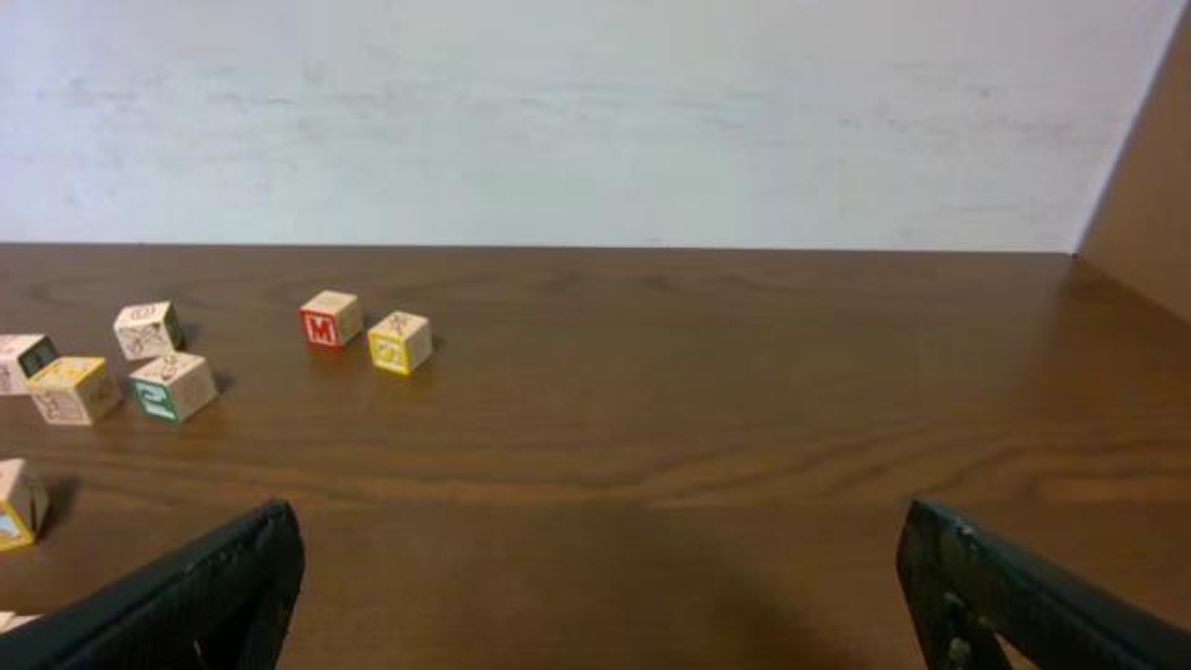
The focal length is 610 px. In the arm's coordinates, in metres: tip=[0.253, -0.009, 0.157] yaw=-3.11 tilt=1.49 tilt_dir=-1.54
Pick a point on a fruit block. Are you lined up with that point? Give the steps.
Fruit block: pixel (77, 397)
Where the gripper would land if lowered straight down: below the image
Offset right in the image ≈ -0.306 m
Offset up in the image ≈ 0.221 m
Image right, in the arm's axes = (cos(yaw), sin(yaw)) = (cos(-3.11), sin(-3.11)) = (-1.000, -0.032)
Image up, in the arm's axes = (-sin(yaw), cos(yaw)) = (0.032, -1.000)
Move = offset right · image right + offset up · image up = -0.306 · (-1.000, -0.032) + 0.221 · (0.032, -1.000) = (0.313, -0.211) m
New position = tip + move = (0.253, -0.009) + (0.313, -0.211) = (0.566, -0.220) m
Distance to move = √(0.313² + (-0.211)²) = 0.377 m
Lined up (within 0.02 m)? 0.377 ≥ 0.02, so no
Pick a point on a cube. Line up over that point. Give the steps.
Cube: pixel (172, 382)
Where the gripper would land if lowered straight down: below the image
Offset right in the image ≈ -0.251 m
Offset up in the image ≈ 0.228 m
Image right, in the arm's axes = (cos(yaw), sin(yaw)) = (cos(-3.11), sin(-3.11)) = (-1.000, -0.032)
Image up, in the arm's axes = (-sin(yaw), cos(yaw)) = (0.032, -1.000)
Move = offset right · image right + offset up · image up = -0.251 · (-1.000, -0.032) + 0.228 · (0.032, -1.000) = (0.258, -0.220) m
New position = tip + move = (0.253, -0.009) + (0.258, -0.220) = (0.511, -0.229) m
Distance to move = √(0.258² + (-0.220)²) = 0.339 m
Lined up already (within 0.02 m)? 0.339 ≥ 0.02, so no
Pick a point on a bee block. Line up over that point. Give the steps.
Bee block: pixel (146, 326)
Where the gripper would land if lowered straight down: below the image
Offset right in the image ≈ -0.307 m
Offset up in the image ≈ 0.290 m
Image right, in the arm's axes = (cos(yaw), sin(yaw)) = (cos(-3.11), sin(-3.11)) = (-1.000, -0.032)
Image up, in the arm's axes = (-sin(yaw), cos(yaw)) = (0.032, -1.000)
Move = offset right · image right + offset up · image up = -0.307 · (-1.000, -0.032) + 0.290 · (0.032, -1.000) = (0.316, -0.280) m
New position = tip + move = (0.253, -0.009) + (0.316, -0.280) = (0.569, -0.289) m
Distance to move = √(0.316² + (-0.280)²) = 0.422 m
Lined up already (within 0.02 m)? 0.422 ≥ 0.02, so no
